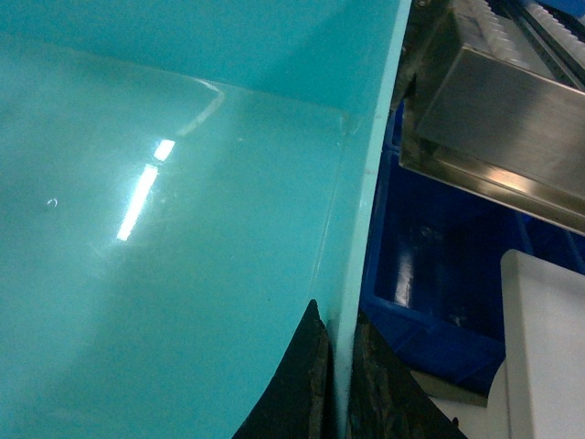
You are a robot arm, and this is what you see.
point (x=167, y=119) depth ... 22.0 centimeters
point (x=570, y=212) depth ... 30.5 centimeters
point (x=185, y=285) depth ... 18.5 centimeters
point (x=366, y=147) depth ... 10.6 centimeters
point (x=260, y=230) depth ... 19.9 centimeters
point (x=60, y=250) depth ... 18.7 centimeters
